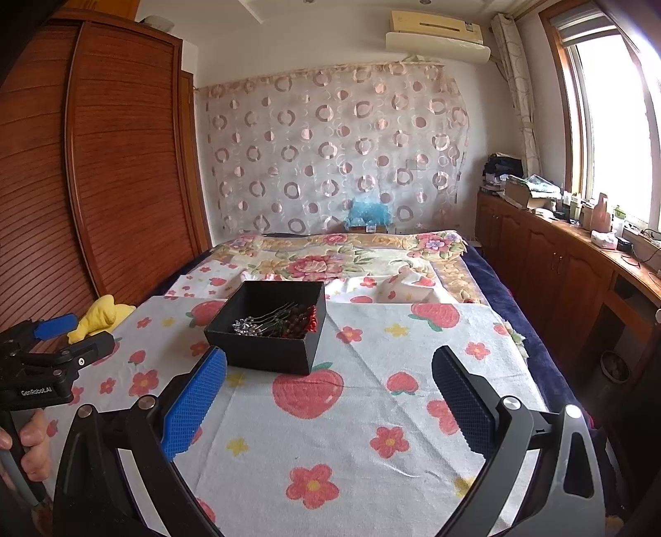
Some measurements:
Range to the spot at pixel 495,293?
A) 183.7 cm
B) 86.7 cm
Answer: B
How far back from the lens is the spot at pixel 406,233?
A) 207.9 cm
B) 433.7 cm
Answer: A
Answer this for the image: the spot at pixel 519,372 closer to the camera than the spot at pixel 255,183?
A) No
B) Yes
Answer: B
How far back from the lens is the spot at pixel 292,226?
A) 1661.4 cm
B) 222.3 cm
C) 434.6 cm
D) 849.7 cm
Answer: B
